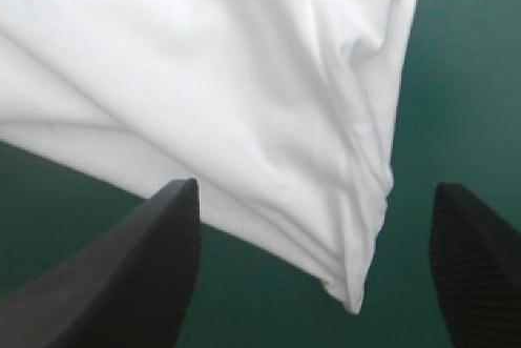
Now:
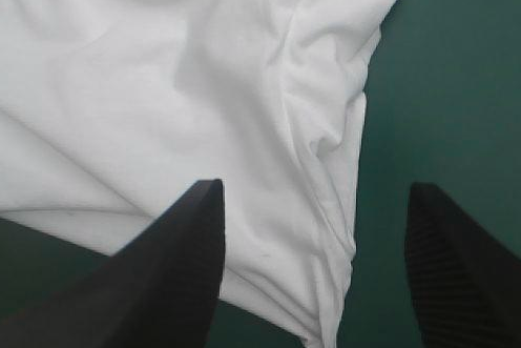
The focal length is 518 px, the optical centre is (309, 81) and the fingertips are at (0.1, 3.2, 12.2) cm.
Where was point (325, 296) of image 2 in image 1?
[353, 237]
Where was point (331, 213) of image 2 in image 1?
[364, 140]
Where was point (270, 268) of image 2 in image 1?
[286, 202]
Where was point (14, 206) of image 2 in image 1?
out of view
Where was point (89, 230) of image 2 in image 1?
[73, 148]
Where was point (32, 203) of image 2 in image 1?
[2, 114]
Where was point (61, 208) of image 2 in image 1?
[38, 121]
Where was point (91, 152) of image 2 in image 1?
[65, 56]
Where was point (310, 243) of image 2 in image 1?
[336, 174]
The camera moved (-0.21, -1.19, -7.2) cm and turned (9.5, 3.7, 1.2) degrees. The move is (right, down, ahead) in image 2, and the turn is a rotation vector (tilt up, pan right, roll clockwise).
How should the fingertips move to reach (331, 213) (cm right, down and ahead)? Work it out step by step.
Match in image 1: (364, 140)
Lens distortion: small
Without the rotation = (364, 140) rotated by (-9.5, -3.7, -1.2) degrees = (334, 228)
Parallax in y = 228 - 213 = 15 px
Pixels from centre = 228 - 81 = 147 px
Depth = (focal length × move down - pixels from centre × move ahead) / parallax = (518 × (-1.19) - 147 × (-7.2)) / 15 = (-616.42 - (-1058.4)) / 15 = 441.98 / 15 = 29.5 cm
Right of the camera = (x - centre x) × depth / focal length = (331 - 309) × 29.5 / 518 = 1.3 cm
Down from the camera = (y - centre y) × depth / focal length = (213 - 81) × 29.5 / 518 = 7.5 cm
From the fingertips = (right, down, depth) - fingertips = (1.3, 7.5, 29.5) - (0.1, 3.2, 12.2) = (1.2, 4.3, 17.3) cm
Would closing now pinch that exact spot? no
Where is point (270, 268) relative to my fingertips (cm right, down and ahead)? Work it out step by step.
Match in image 1: (286, 202)
Lens distortion: small
Without the rotation = (286, 202) rotated by (-9.5, -3.7, -1.2) degrees = (254, 299)
Parallax in y = 299 - 268 = 31 px
Pixels from centre = 299 - 81 = 218 px
Depth = (focal length × move down - pixels from centre × move ahead) / parallax = (518 × (-1.19) - 218 × (-7.2)) / 31 = (-616.42 - (-1569.6)) / 31 = 953.18 / 31 = 30.7 cm
Right of the camera = (x - centre x) × depth / focal length = (270 - 309) × 30.7 / 518 = -2.3 cm
Down from the camera = (y - centre y) × depth / focal length = (268 - 81) × 30.7 / 518 = 11.1 cm
From the fingertips = (right, down, depth) - fingertips = (-2.3, 11.1, 30.7) - (0.1, 3.2, 12.2) = (-2.4, 7.9, 18.5) cm
Would closing now pinch that exact spot? no
